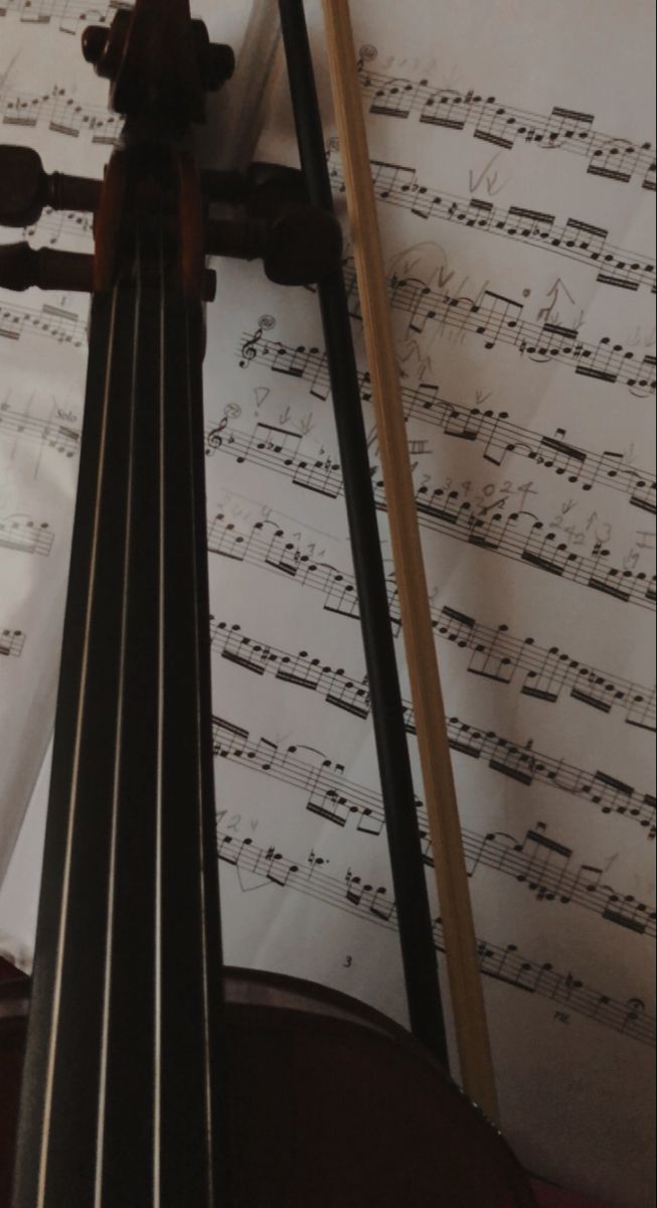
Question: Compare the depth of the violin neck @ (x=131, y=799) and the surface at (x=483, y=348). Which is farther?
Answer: My answer is the surface at (x=483, y=348).

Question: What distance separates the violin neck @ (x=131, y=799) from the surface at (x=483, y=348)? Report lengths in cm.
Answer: They're about 17.8 cm apart.

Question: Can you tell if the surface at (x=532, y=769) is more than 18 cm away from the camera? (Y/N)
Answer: Y

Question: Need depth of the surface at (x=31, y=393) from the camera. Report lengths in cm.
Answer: Approximately 40.7 cm.

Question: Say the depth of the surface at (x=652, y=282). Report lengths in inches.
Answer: About 14.8 in from the camera.

